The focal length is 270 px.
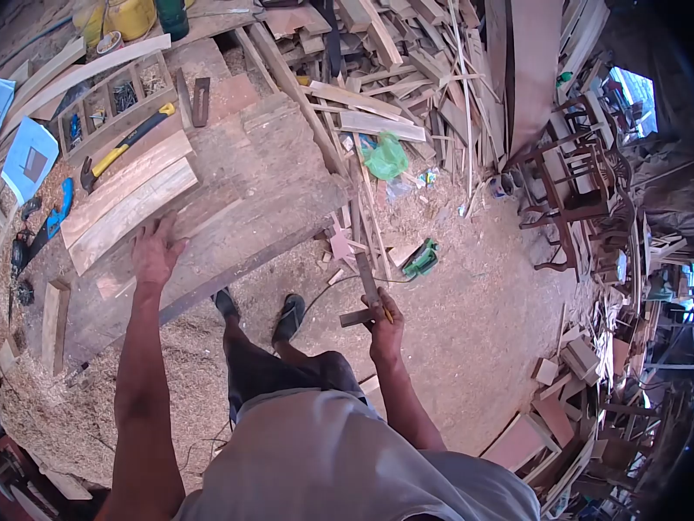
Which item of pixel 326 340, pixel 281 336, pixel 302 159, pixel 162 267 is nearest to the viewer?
pixel 162 267

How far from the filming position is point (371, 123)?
3.631 ft

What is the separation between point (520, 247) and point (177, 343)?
2551mm

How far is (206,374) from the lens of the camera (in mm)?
1187

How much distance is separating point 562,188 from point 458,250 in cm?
100.9

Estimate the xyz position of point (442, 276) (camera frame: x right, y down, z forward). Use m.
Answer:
(0.628, 0.106, 1.675)

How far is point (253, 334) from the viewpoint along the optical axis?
132.4cm

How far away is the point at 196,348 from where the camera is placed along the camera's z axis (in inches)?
46.62

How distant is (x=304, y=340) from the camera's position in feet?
4.590

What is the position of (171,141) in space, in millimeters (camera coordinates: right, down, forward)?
(-400, -280, 471)

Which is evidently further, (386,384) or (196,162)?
(196,162)

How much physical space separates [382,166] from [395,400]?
3.544 ft

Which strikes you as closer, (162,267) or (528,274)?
(162,267)

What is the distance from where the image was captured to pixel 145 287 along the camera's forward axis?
373 millimetres

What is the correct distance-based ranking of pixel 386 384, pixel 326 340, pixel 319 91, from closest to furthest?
pixel 386 384 < pixel 319 91 < pixel 326 340

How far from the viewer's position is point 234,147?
0.576m

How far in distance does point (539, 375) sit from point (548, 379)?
120mm

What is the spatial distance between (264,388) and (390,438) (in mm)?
389

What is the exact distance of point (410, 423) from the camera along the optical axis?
40.6 centimetres

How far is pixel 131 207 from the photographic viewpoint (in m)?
0.450

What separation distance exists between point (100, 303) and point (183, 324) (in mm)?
746

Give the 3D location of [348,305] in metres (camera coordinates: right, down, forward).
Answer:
(0.010, 0.251, 1.470)
